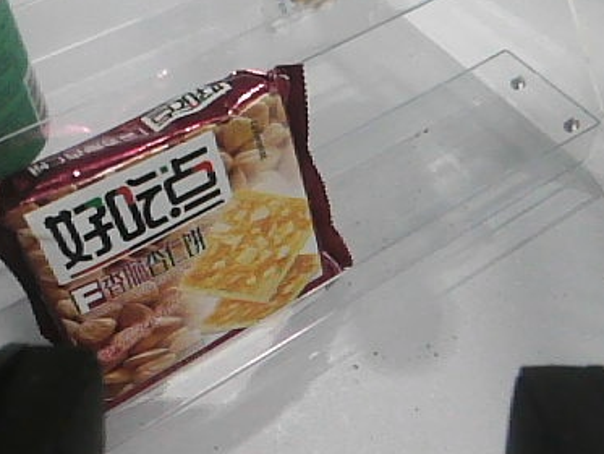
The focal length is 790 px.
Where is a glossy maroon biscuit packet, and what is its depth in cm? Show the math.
Location: (164, 234)
Endpoints: (33, 305), (313, 165)
Size in the image = √((313 − 33)² + (305 − 165)²) = 313 px
Actual size ≈ 13.4 cm
Distance = focal length × actual size / size in the image = 790 × 13.4 / 313 = 33.8 cm
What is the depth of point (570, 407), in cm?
9.8
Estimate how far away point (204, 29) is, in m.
0.552
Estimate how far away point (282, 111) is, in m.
0.339
